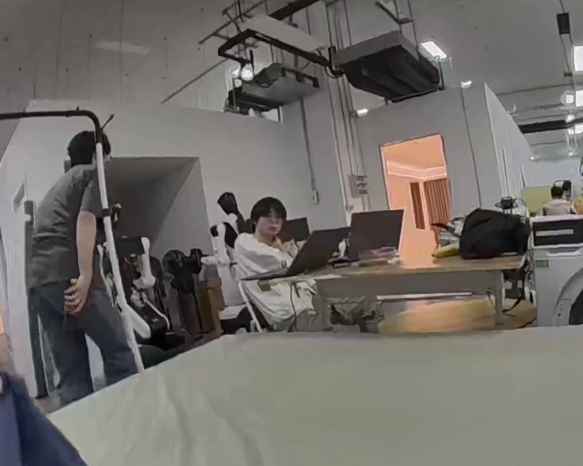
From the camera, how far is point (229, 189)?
18.872ft

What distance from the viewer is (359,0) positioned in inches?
254.06

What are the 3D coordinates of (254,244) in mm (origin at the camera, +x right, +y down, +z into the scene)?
(-216, 61, 2294)

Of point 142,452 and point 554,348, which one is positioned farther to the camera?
point 554,348

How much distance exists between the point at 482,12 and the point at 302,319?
7.492m

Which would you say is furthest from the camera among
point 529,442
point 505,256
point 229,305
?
point 229,305

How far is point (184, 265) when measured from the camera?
5.015 m

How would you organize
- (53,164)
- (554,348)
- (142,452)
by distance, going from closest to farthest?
(142,452), (554,348), (53,164)

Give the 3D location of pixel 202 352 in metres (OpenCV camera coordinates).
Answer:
(-0.315, 0.389, 1.292)

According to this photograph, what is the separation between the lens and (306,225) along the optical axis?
20.850 ft

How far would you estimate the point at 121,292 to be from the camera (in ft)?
4.160

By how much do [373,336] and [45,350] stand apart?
3624 mm

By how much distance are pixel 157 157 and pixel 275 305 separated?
3.721m

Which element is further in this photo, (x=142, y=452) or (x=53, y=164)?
(x=53, y=164)

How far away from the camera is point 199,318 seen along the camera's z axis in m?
5.056

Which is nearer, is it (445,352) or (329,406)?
(329,406)

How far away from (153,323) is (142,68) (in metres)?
6.062

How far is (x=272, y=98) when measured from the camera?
6.460 metres

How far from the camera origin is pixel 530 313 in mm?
1247

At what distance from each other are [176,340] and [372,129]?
16.735 feet

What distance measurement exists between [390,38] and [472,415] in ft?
17.954

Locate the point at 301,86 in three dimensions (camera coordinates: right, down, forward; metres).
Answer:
(0.082, -2.387, 6.264)

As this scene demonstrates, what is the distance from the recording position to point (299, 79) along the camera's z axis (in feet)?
19.857
